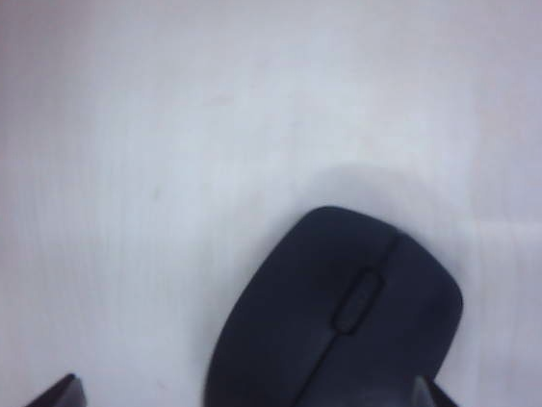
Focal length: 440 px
The 3D distance between the spot at pixel [362, 401] and the scroll wheel near [353, 302] comes to 2.6 centimetres.
In terms of distance to the camera, between the scroll wheel near [353, 302] and the spot at pixel [49, 42] the larger belongs to the spot at pixel [49, 42].
Looking through the camera, the spot at pixel [265, 361] is about 12.8 centimetres away.
From the camera's viewpoint, the closer of the spot at pixel [362, 401] and the spot at pixel [284, 63] is the spot at pixel [362, 401].
The spot at pixel [199, 229] has a depth from the camera of 16.3 centimetres.
